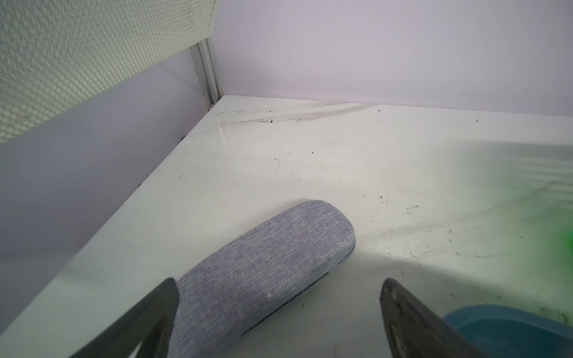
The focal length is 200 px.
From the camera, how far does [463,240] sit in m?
0.189

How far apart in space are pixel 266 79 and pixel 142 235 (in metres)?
0.353

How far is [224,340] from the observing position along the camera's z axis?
126mm

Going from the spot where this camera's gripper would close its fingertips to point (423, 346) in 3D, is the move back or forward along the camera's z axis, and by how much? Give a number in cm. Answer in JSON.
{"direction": "back", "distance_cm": 2.6}

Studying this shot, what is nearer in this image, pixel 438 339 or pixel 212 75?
pixel 438 339

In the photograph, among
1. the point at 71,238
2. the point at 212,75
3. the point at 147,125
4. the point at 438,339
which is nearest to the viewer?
the point at 438,339

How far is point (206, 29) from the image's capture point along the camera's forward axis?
8.61 inches

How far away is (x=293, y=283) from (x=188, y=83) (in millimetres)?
394

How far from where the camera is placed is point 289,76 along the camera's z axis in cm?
41.8

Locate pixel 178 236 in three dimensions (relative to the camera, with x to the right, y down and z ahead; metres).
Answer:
(-0.107, 0.059, 0.210)

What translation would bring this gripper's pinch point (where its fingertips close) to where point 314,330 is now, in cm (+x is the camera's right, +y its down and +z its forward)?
(2.5, 5.5, 5.3)

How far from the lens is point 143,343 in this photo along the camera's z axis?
3.03 inches

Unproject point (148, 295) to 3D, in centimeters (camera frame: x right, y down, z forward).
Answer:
(-5.3, 4.5, 8.0)

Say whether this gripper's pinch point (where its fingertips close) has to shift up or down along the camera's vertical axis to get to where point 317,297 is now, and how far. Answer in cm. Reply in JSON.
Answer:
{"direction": "down", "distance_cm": 4.1}

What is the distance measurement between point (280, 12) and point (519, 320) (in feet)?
1.432

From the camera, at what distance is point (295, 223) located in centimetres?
17.6

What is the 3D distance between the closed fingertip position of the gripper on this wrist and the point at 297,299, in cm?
8.2

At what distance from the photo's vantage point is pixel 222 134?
0.338 metres

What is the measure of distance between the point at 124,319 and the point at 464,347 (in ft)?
0.355

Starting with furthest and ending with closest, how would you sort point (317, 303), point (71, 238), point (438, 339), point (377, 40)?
point (377, 40) → point (71, 238) → point (317, 303) → point (438, 339)

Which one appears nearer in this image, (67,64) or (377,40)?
(67,64)

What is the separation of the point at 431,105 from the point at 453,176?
20.6 cm

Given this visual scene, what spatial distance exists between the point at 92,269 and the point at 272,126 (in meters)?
0.277

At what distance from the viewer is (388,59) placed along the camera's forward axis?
35.7cm

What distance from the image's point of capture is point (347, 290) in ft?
0.540

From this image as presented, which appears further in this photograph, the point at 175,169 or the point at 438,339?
the point at 175,169

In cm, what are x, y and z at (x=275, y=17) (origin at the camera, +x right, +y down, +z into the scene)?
(-1.1, -26.5, 36.0)
